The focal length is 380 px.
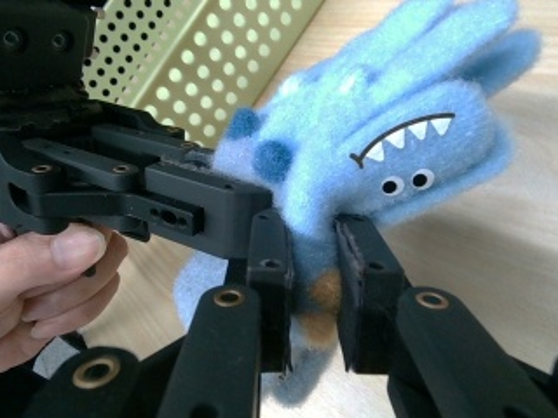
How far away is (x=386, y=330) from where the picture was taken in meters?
0.072

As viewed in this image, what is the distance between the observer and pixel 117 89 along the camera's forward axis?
419 millimetres

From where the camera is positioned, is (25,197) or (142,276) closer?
(25,197)

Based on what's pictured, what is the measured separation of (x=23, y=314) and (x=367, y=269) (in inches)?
6.39

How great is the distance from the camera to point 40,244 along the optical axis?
0.438 ft

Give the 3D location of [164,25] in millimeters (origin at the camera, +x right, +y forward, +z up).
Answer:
(-129, 422, 207)

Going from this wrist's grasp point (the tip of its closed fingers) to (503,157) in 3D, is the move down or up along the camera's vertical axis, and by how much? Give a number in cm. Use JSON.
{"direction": "up", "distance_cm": 1.8}

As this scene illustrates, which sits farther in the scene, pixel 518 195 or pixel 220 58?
pixel 220 58

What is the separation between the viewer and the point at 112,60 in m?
0.408

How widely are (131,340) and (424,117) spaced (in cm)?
27.2

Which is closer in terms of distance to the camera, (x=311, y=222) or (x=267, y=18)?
(x=311, y=222)

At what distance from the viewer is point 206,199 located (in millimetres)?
98

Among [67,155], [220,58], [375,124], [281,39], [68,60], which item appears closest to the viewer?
[375,124]

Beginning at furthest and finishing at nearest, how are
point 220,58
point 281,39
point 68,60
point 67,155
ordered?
point 281,39 → point 220,58 → point 68,60 → point 67,155

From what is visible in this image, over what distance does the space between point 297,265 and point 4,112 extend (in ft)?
0.429

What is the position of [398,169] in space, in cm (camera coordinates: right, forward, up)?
(2.7, 8.5, 0.9)

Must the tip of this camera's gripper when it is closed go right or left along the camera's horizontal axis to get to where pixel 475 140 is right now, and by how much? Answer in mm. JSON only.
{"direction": "right", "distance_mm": 35}

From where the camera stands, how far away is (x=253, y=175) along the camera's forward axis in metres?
0.102

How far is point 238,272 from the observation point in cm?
8.6

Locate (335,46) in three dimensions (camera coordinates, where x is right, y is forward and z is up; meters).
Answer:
(0.041, 0.279, 0.120)

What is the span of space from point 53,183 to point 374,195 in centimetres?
9.2

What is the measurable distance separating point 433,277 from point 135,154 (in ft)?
0.466

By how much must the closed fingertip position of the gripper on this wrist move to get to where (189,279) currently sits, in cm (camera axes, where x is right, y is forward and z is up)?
(-3.3, 0.0, -1.5)

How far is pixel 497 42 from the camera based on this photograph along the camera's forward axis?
8.3cm

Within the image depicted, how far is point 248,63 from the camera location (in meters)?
0.285

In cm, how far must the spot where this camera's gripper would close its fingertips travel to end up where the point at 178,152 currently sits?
6.6

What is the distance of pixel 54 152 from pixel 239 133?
63 millimetres
